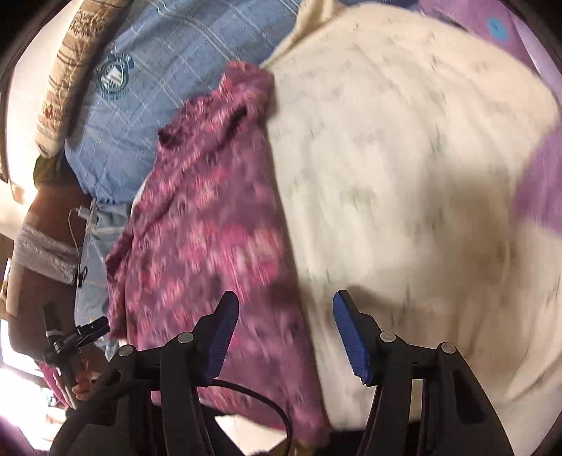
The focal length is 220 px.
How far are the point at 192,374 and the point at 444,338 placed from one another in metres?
0.122

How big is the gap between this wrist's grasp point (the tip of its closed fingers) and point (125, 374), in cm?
9.9

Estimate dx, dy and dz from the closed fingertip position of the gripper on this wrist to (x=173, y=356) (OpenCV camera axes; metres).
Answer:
(-0.039, 0.005, -0.070)

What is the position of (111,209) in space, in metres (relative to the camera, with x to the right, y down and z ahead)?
(-0.631, -0.104, 0.608)

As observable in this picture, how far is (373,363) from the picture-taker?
0.062 metres

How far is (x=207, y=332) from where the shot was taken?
78 millimetres

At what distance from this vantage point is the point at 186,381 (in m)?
0.050

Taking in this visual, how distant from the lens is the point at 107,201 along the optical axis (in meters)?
0.644

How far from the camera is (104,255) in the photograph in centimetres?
51.8

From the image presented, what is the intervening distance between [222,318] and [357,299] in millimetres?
82

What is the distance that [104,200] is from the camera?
2.114 feet

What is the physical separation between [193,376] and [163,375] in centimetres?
1.2

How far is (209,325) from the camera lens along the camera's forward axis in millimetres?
83

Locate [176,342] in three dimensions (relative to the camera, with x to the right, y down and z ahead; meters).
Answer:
(-0.040, 0.039, 0.068)

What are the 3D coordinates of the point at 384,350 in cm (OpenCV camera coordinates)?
(3.7, 4.1, 6.5)

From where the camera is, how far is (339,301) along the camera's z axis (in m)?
0.108

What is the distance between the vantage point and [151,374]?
0.056m

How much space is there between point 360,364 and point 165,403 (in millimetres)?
67

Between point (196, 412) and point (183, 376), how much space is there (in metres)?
0.014

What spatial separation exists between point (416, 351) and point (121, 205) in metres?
0.860
